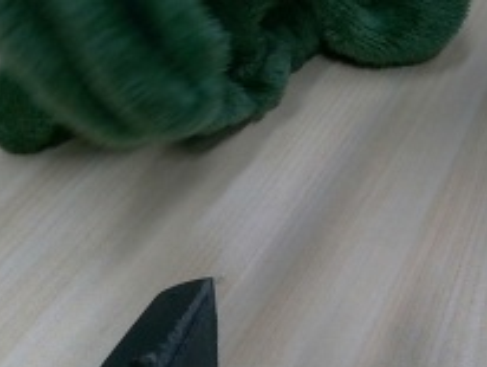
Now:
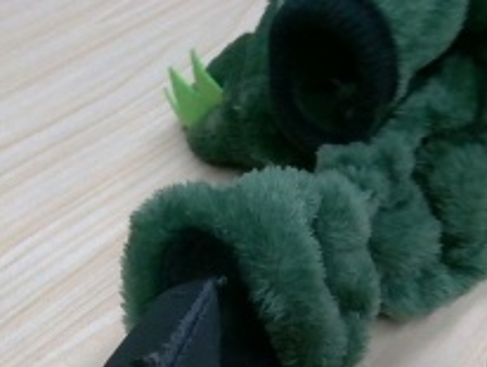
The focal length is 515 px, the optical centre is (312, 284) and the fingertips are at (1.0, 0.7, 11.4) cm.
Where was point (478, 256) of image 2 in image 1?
[264, 71]
